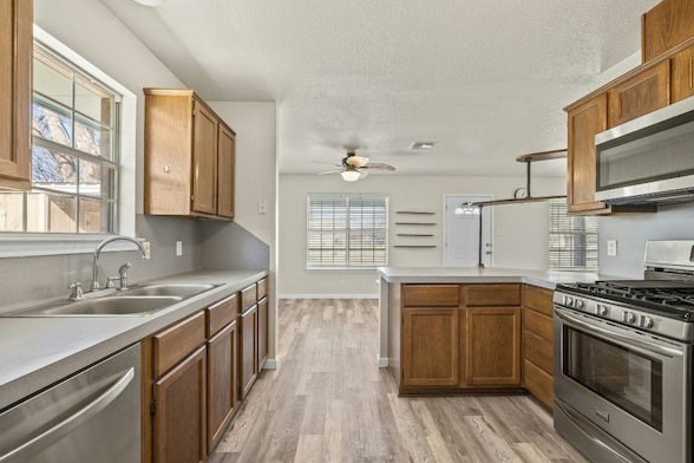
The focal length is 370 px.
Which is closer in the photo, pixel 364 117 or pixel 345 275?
pixel 364 117

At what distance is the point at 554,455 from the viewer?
200cm

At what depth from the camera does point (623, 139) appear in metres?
2.07

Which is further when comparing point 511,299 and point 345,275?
point 345,275

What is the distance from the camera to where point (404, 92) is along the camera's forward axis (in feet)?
10.9

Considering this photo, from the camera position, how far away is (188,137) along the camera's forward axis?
8.26 ft

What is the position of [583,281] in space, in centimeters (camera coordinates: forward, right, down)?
(237, 152, 32)

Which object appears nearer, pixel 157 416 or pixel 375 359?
pixel 157 416

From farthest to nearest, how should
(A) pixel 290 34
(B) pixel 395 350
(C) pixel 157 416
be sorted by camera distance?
(B) pixel 395 350
(A) pixel 290 34
(C) pixel 157 416

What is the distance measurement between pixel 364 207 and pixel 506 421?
5487 mm

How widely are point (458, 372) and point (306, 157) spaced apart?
416 centimetres

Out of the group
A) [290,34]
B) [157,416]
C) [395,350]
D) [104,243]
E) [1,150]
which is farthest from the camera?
[395,350]

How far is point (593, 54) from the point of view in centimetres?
260

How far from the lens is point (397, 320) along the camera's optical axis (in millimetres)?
2922

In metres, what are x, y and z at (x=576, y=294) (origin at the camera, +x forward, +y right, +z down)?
(2.03, 1.27, 0.35)

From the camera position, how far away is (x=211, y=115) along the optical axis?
112 inches

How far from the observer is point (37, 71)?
5.85ft

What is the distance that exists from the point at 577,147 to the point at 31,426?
3.09 m

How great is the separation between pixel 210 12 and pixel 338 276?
19.0ft

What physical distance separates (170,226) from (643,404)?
310cm

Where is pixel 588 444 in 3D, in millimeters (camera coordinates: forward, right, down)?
(1907, 1262, 1114)

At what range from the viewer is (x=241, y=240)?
11.5 ft

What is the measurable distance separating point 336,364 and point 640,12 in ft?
11.0
